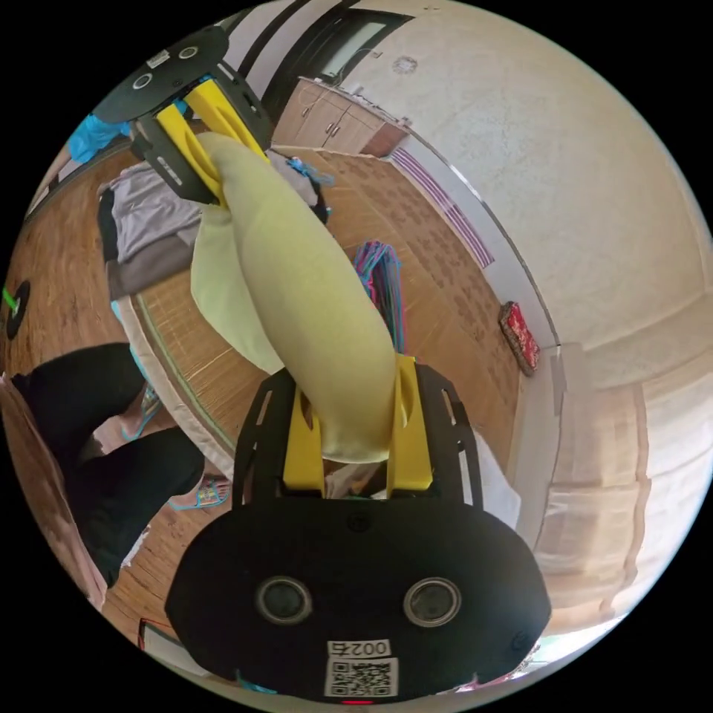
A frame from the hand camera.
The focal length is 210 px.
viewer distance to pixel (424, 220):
1.33 metres
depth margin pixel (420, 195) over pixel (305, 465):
1.44 metres
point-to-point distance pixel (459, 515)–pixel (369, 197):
1.41 metres
